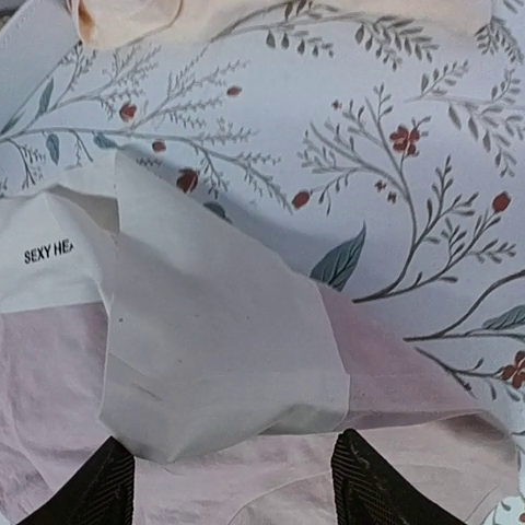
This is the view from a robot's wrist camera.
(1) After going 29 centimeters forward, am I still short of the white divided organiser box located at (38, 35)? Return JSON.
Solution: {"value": false}
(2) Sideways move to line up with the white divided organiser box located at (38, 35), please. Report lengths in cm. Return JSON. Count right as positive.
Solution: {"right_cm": -11.5}
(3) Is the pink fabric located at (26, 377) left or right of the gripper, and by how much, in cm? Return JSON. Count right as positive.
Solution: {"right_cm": -12.3}
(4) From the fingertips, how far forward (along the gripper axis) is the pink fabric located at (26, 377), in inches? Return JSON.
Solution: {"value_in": 3.4}
